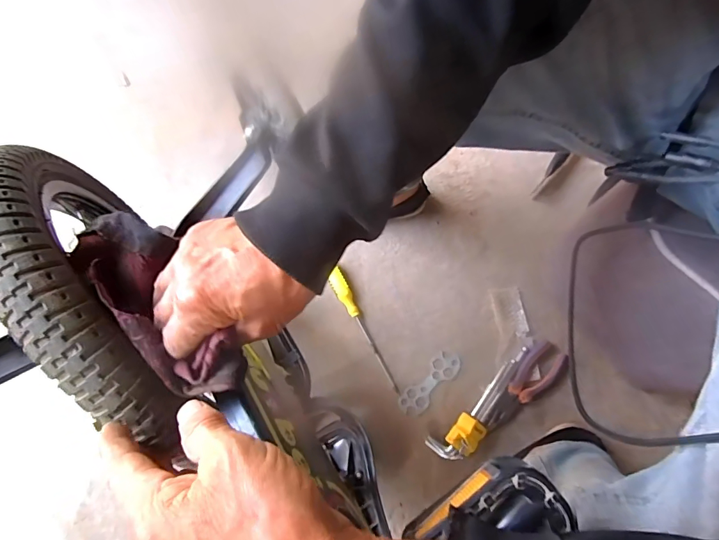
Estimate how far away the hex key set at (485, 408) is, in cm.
66.8
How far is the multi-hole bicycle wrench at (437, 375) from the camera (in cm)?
69.7
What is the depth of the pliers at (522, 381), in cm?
68.1
